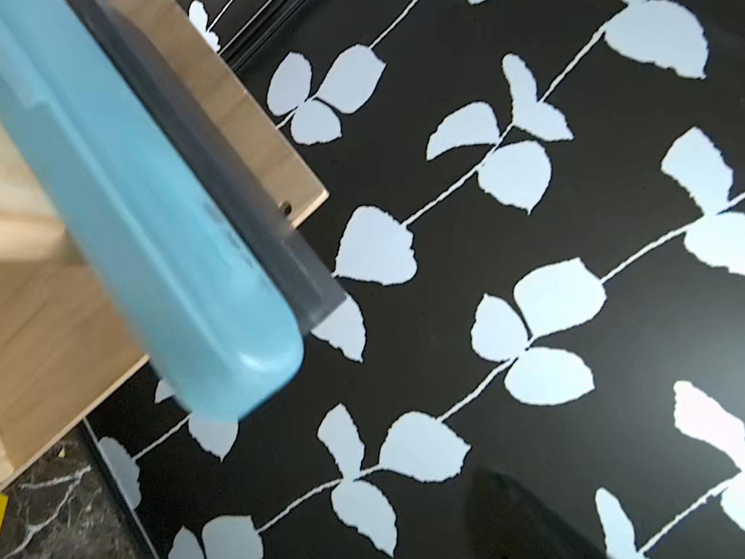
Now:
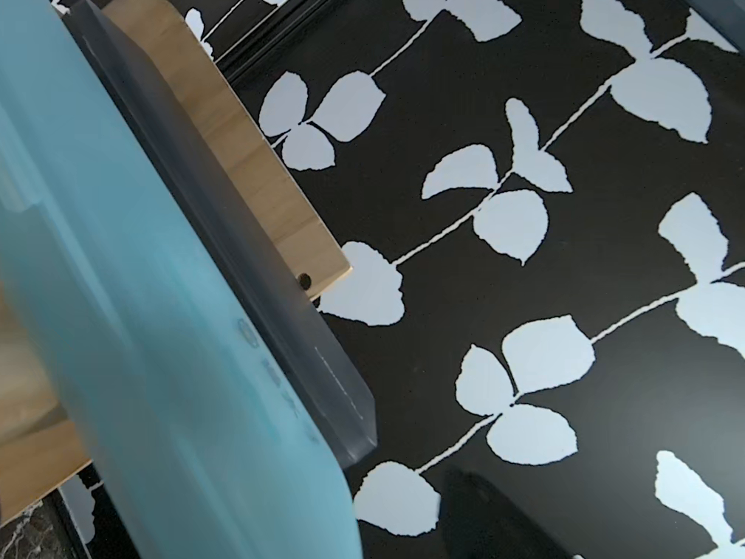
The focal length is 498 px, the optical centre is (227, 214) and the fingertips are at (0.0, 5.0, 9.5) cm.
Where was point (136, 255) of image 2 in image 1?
[120, 145]
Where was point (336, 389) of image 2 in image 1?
[297, 270]
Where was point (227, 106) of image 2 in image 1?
[213, 71]
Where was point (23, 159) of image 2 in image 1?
[33, 75]
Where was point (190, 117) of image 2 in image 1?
[182, 81]
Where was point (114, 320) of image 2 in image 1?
[101, 174]
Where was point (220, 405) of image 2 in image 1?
[184, 241]
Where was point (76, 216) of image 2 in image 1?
[74, 115]
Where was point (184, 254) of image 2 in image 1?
[163, 156]
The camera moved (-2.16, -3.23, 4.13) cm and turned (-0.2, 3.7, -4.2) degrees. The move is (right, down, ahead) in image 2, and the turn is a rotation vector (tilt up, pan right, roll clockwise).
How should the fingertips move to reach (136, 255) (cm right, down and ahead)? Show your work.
In image 1: (120, 145)
Lens distortion: small
Corrected for the turn = (120, 145) rotated by (0.2, -3.7, 4.2) degrees = (91, 133)
Disparity in y = 133 - 255 = -122 px
Pixels from centre = 133 - 214 = -81 px
Depth = (focal length × move down - pixels from centre × move ahead) / disparity = (498 × (-3.23) - (-81) × 4.13) / (-122) = (-1608.54 - (-334.53)) / (-122) = -1274.01 / (-122) = 10.4 cm
Right of the camera = (x - centre x) × depth / focal length = (136 - 227) × 10.4 / 498 = -1.9 cm
Down from the camera = (y - centre y) × depth / focal length = (255 - 214) × 10.4 / 498 = 0.9 cm
From the fingertips = (right, down, depth) - fingertips = (-1.9, 0.9, 10.4) - (0.0, 5.0, 9.5) = (-1.9, -4.1, 0.9) cm
Between the fingers? no
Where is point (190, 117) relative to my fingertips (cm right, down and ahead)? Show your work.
In image 1: (182, 81)
Lens distortion: small, but non-square pixels can throw off triangulation
Depth by eye ≈ 26.4 cm
Right of the camera ≈ -2.0 cm
Down from the camera ≈ -4.8 cm
From the fingertips = (right, down, depth) - fingertips = (-2.0, -4.8, 26.4) - (0.0, 5.0, 9.5) = (-2.0, -9.8, 16.9) cm
Between the fingers? no
